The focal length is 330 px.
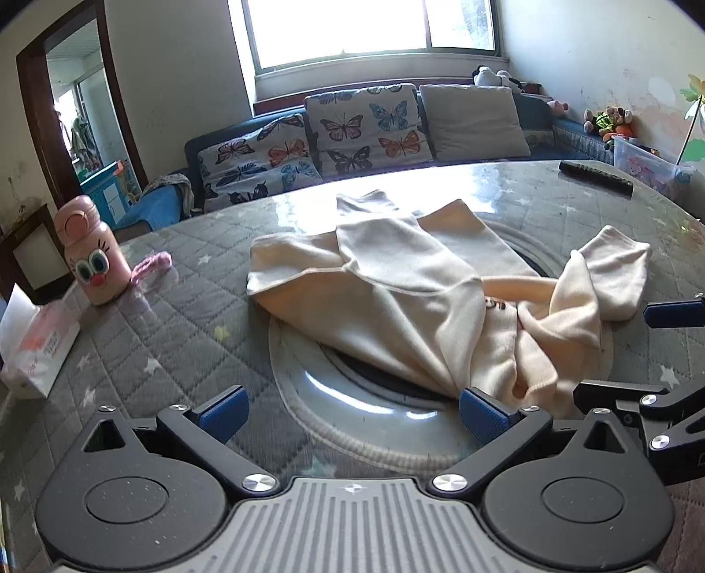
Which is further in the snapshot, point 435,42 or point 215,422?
point 435,42

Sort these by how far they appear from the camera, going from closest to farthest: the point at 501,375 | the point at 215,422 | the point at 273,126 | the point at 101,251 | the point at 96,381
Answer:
1. the point at 215,422
2. the point at 501,375
3. the point at 96,381
4. the point at 101,251
5. the point at 273,126

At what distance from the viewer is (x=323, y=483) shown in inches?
2.40

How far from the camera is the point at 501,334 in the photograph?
21.1cm

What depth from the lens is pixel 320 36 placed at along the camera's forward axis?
1.843m

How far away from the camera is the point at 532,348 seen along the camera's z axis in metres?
0.193

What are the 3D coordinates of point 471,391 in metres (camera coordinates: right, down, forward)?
(0.049, 0.034, 0.129)

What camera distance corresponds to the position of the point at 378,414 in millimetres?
204

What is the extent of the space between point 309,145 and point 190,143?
70.4 centimetres

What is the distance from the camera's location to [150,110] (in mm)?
1395

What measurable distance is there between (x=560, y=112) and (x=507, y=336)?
2.266 m

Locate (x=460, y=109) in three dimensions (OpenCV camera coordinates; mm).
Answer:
(582, -1105, 1502)

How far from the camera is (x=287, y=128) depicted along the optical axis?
1.485 metres

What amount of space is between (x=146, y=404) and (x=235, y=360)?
0.297 ft

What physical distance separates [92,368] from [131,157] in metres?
1.985

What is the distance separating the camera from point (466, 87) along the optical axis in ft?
4.768

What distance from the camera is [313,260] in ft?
1.092

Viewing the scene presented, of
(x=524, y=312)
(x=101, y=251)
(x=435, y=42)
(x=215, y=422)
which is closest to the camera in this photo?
(x=215, y=422)

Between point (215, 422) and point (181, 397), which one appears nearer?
point (215, 422)

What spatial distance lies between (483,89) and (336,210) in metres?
1.701

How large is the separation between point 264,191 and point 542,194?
4.210 ft

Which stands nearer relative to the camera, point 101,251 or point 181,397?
point 181,397

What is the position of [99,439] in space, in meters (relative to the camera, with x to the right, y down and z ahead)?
(-0.074, 0.038, 0.068)
